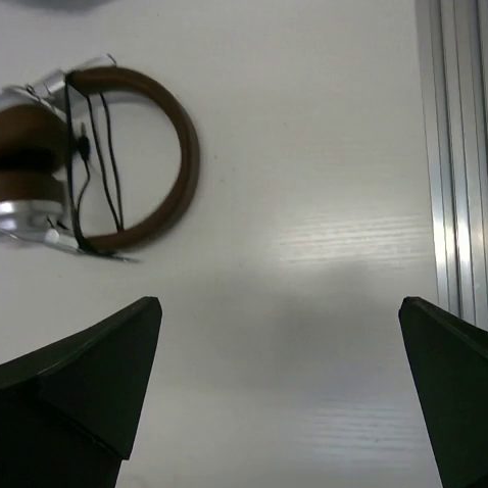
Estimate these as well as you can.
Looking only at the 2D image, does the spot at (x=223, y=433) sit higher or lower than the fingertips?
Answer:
Lower.
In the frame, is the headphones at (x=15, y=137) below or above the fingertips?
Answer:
Above.
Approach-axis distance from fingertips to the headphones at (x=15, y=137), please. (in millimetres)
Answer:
About 168 mm.
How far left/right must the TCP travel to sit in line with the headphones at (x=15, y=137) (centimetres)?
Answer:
Left 19.0 cm.
